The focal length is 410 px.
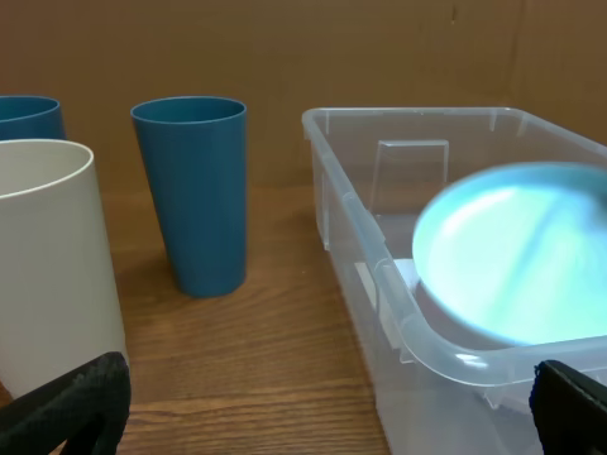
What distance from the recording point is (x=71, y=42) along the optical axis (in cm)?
50.5

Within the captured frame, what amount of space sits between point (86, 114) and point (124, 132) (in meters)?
0.048

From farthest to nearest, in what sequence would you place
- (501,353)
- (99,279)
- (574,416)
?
(99,279), (501,353), (574,416)

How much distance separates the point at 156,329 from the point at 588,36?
0.671 m

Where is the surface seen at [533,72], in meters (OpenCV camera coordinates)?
(0.335, -0.226, 0.572)

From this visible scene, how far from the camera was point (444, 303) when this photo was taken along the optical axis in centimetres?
25.4

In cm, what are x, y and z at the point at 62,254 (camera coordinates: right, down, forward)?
(-12.4, 1.4, 22.1)

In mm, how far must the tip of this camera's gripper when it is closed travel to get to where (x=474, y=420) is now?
116

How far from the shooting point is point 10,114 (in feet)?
1.131

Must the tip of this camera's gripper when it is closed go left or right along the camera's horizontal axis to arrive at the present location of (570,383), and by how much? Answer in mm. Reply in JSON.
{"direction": "right", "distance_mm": 47}

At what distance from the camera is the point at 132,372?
312 mm

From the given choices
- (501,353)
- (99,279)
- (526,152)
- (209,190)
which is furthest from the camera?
(526,152)

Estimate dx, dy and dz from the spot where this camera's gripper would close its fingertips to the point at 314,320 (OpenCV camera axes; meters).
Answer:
(0.004, 0.047, 0.263)

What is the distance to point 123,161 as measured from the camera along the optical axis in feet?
1.911

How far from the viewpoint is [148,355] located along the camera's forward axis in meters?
0.325

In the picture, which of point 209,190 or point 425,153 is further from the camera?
point 425,153

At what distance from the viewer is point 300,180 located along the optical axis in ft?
2.029

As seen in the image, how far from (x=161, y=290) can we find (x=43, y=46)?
1.113 ft

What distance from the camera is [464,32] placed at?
0.537 metres

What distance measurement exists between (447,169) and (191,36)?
0.356 meters

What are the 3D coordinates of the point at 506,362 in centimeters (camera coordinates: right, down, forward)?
(7.6, 5.1, 14.8)

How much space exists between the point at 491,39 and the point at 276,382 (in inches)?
20.66

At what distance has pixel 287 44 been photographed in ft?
1.728

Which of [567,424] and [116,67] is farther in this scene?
[116,67]

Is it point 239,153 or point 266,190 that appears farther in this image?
point 266,190

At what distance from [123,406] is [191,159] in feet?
0.775

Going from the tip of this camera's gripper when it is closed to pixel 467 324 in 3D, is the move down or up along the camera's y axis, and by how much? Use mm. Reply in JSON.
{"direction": "down", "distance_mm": 24}
